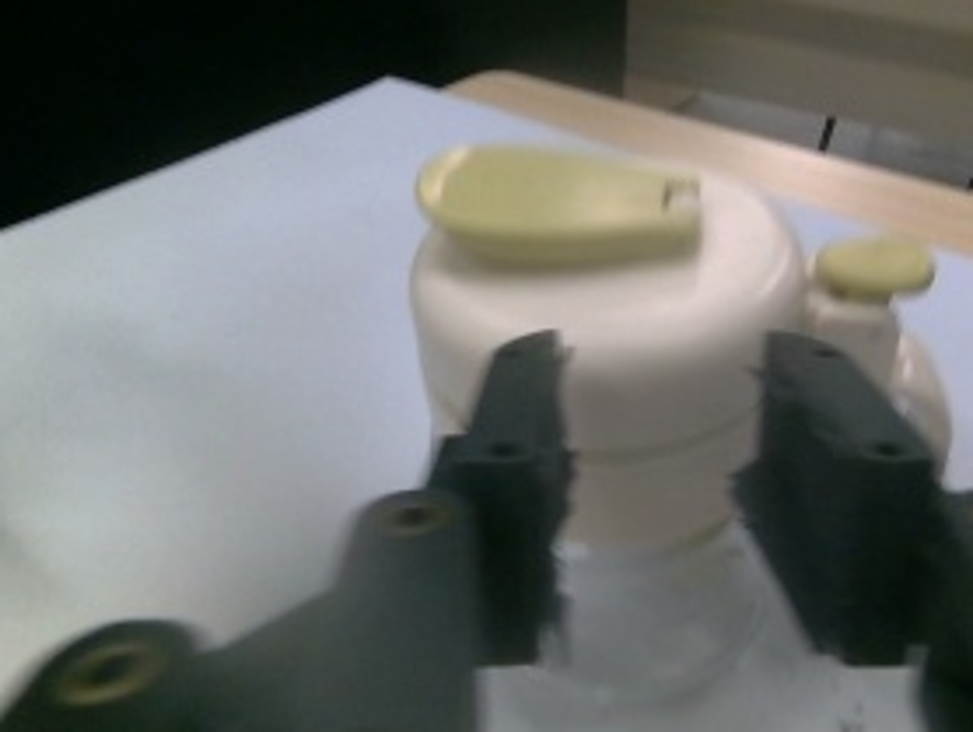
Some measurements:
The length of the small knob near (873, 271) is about 2.1 centimeters.
